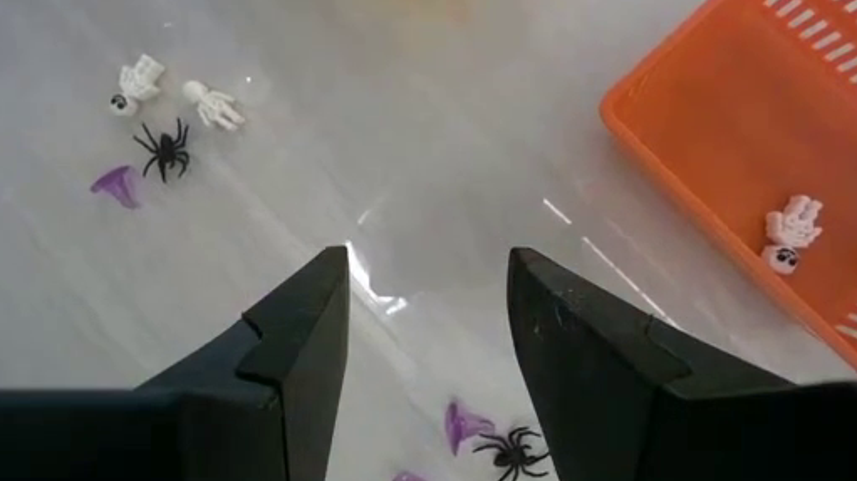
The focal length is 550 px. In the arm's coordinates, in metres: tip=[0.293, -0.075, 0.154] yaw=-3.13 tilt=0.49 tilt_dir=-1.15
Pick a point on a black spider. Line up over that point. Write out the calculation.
Black spider: at (510, 458)
Going straight down, the gripper lands at: (480, 255)
Gap right in the picture ≈ 0.014 m
Gap up in the picture ≈ -0.095 m
Picture right, in the arm's axes = (cos(yaw), sin(yaw)) = (cos(-3.13), sin(-3.13)) = (-1.000, -0.012)
Picture up, in the arm's axes = (-sin(yaw), cos(yaw)) = (0.012, -1.000)
Move = gap right × picture right + gap up × picture up = 0.014 × (-1.000, -0.012) + (-0.095) × (0.012, -1.000) = (-0.015, 0.095) m
New position = tip + move = (0.293, -0.075) + (-0.015, 0.095) = (0.278, 0.020) m
Distance to move = √((-0.015)² + 0.095²) = 0.096 m
Lined up to begin with (within 0.02 m)? 0.096 ≥ 0.02, so no
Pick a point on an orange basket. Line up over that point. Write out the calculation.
Orange basket: at (767, 111)
Going straight down, the gripper lands at: (480, 255)
Gap right in the picture ≈ 0.130 m
Gap up in the picture ≈ 0.067 m
Picture right, in the arm's axes = (cos(yaw), sin(yaw)) = (cos(-3.13), sin(-3.13)) = (-1.000, -0.012)
Picture up, in the arm's axes = (-sin(yaw), cos(yaw)) = (0.012, -1.000)
Move = gap right × picture right + gap up × picture up = 0.130 × (-1.000, -0.012) + 0.067 × (0.012, -1.000) = (-0.129, -0.069) m
New position = tip + move = (0.293, -0.075) + (-0.129, -0.069) = (0.164, -0.144) m
Distance to move = √((-0.129)² + (-0.069)²) = 0.146 m
Lined up to begin with (within 0.02 m)? 0.146 ≥ 0.02, so no
